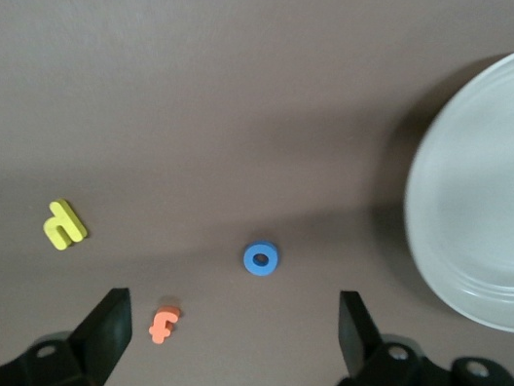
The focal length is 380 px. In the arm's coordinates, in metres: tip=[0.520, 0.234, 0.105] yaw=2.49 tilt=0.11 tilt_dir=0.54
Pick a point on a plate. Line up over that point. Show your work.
Plate: at (489, 187)
Going straight down, the gripper lands at: (252, 213)
Error right in the image: about 0.163 m
Error up in the image: about 0.020 m
Image right, in the arm's axes = (cos(yaw), sin(yaw)) = (cos(2.49), sin(2.49)) = (-0.795, 0.606)
Image up, in the arm's axes = (-sin(yaw), cos(yaw)) = (-0.606, -0.795)
Move = error right * image right + error up * image up = 0.163 * (-0.795, 0.606) + 0.020 * (-0.606, -0.795) = (-0.142, 0.083) m
Target = tip + move = (0.520, 0.234) + (-0.142, 0.083) = (0.378, 0.317) m
Distance to move = sqrt((-0.142)^2 + 0.083^2) = 0.164 m
Lined up before the move (within 0.02 m)? 0.164 >= 0.02, so no
